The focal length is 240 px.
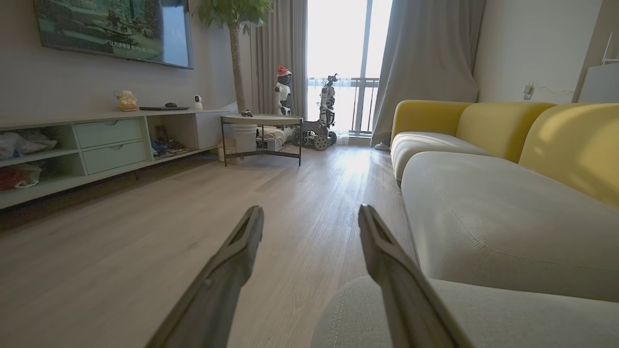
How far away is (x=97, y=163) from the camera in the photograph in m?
1.388

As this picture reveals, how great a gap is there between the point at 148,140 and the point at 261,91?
7.073ft

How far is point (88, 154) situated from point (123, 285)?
95.7 centimetres

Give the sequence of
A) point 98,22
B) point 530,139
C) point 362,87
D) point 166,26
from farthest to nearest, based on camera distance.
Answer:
point 362,87, point 166,26, point 98,22, point 530,139

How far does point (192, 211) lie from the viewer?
1.350 meters

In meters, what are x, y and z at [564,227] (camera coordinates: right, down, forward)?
(0.584, 0.123, 0.527)

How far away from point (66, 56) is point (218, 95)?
147.0 cm

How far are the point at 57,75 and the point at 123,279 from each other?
56.23 inches

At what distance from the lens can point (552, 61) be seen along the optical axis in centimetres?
155.1

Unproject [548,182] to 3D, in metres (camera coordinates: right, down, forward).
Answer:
(0.875, 0.033, 0.852)

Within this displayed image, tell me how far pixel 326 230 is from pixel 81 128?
56.89 inches

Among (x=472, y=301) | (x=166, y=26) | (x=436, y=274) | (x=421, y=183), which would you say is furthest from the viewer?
(x=166, y=26)

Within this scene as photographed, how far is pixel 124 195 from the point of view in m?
1.534

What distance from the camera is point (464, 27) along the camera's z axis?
9.252ft

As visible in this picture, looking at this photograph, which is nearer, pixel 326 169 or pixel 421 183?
pixel 421 183

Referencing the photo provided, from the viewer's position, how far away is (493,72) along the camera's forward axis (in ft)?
7.834

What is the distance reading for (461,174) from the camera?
3.046 feet

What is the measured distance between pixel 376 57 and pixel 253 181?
107.94 inches

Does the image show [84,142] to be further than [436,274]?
Yes

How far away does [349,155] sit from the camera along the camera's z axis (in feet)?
9.443

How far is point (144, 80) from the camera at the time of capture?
1.944 m

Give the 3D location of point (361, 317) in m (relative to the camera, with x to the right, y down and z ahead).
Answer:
(0.068, 0.188, 0.313)

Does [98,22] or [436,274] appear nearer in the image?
[436,274]
